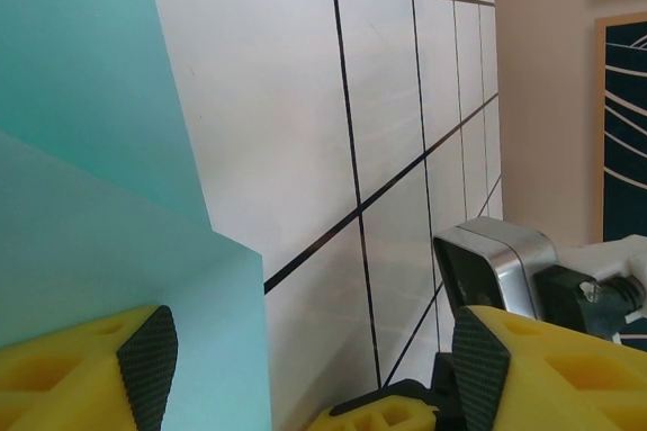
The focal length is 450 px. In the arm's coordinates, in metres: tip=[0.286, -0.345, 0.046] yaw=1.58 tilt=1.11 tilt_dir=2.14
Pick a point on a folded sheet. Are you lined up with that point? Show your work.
Folded sheet: pixel (63, 150)
Where the gripper would land if lowered vertically: (188, 300)
Gap right in the image: about -0.034 m
Gap up in the image: about 0.036 m
Image right, in the arm's axes = (cos(yaw), sin(yaw)) = (cos(1.58), sin(1.58)) = (-0.009, 1.000)
Image up, in the arm's axes = (-sin(yaw), cos(yaw)) = (-1.000, -0.009)
Move = gap right * image right + gap up * image up = -0.034 * (-0.009, 1.000) + 0.036 * (-1.000, -0.009) = (-0.036, -0.034) m
Target = tip + move = (0.286, -0.345) + (-0.036, -0.034) = (0.250, -0.379) m
Length of the move = sqrt((-0.036)^2 + (-0.034)^2) = 0.050 m
Lined up (within 0.02 m)? 0.050 >= 0.02, so no
